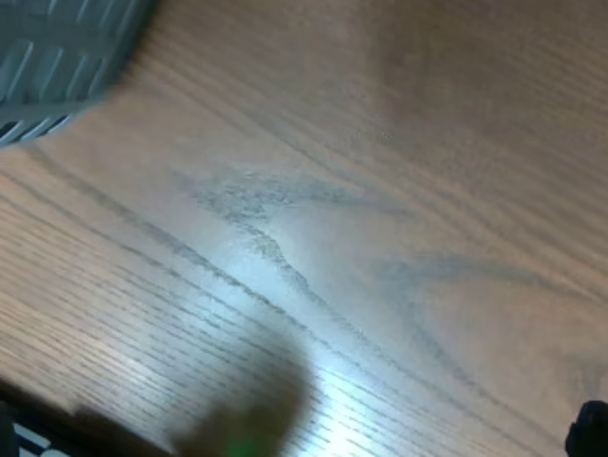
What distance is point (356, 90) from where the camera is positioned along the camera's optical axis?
0.969 ft

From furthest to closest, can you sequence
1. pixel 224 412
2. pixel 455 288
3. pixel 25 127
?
pixel 224 412 → pixel 455 288 → pixel 25 127

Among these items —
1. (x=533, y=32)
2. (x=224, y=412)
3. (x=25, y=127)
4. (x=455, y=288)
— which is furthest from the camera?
(x=224, y=412)

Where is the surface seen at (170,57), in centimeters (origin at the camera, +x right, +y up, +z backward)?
(-7.1, 9.1, -30.2)

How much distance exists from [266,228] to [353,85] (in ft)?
0.288

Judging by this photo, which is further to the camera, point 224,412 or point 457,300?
point 224,412

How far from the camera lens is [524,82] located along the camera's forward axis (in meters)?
0.287

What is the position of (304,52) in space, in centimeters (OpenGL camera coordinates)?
(0.0, 9.0, -29.4)

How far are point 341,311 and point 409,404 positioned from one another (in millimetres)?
66

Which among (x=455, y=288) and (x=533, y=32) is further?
(x=455, y=288)

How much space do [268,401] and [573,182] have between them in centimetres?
20.2

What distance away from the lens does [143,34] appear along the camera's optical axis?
11.86 inches

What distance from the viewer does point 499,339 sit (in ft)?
1.016

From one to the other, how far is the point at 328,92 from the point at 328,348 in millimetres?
139

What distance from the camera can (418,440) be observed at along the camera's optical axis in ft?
1.063

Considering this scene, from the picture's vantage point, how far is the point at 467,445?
0.322 m

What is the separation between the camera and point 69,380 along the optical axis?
0.340m

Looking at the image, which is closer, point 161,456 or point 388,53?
point 388,53

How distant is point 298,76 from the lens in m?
0.297

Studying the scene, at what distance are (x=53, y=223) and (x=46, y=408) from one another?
0.117 m

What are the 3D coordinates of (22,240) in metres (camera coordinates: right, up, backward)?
(-0.165, -0.007, -0.328)

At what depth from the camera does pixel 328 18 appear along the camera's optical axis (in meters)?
0.291

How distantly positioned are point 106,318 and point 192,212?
3.28 inches
